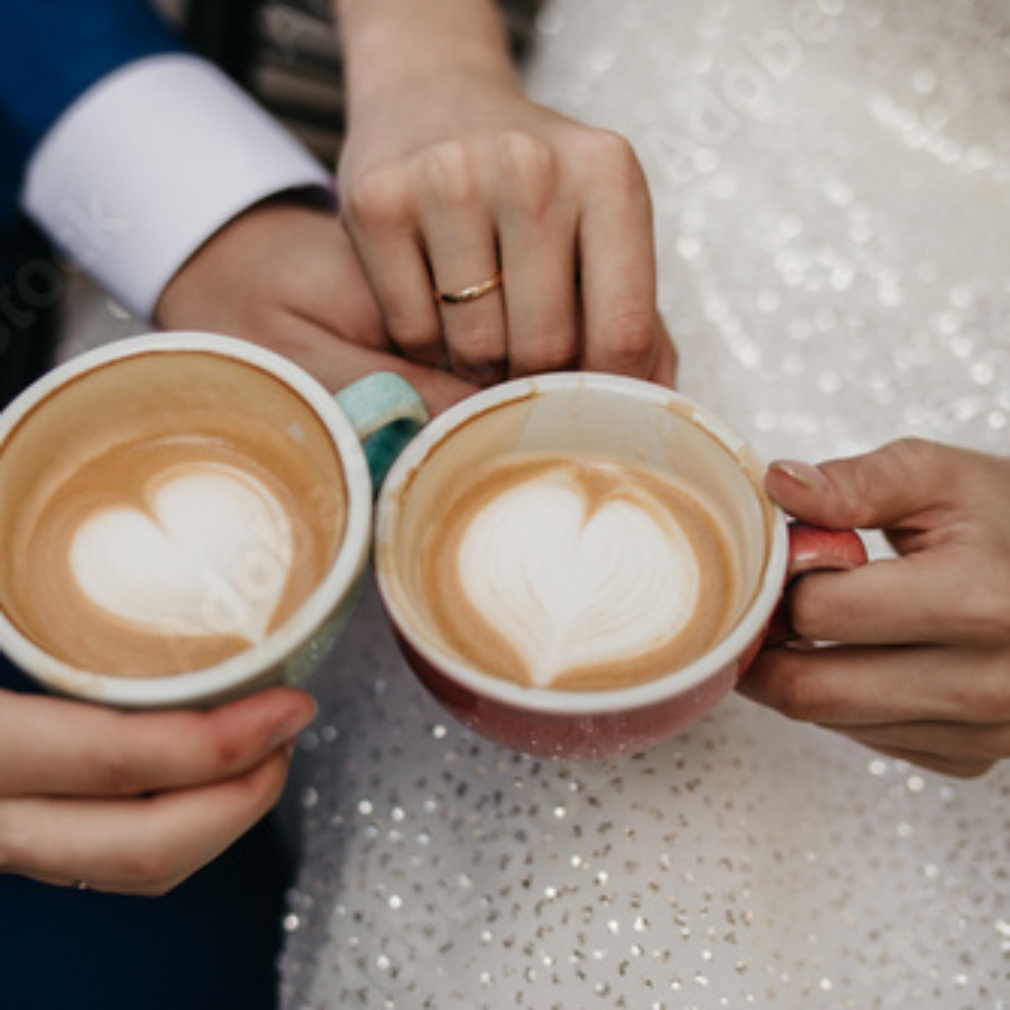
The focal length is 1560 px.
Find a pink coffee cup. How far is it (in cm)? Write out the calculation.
Pixel: (624, 439)
Edge pixels: (376, 560), (860, 542)
Apparent size = sqrt((860 - 376)**2 + (560 - 542)**2) = 484 px
Physical size ~ 11.4 cm
Distance = focal length * physical size / apparent size = 1560 * 11.4 / 484 = 36.7 cm
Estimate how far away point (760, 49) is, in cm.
54.0
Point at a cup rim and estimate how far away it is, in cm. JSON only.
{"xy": [234, 663], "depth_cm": 32.8}
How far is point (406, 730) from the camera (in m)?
0.44
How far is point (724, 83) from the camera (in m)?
0.54
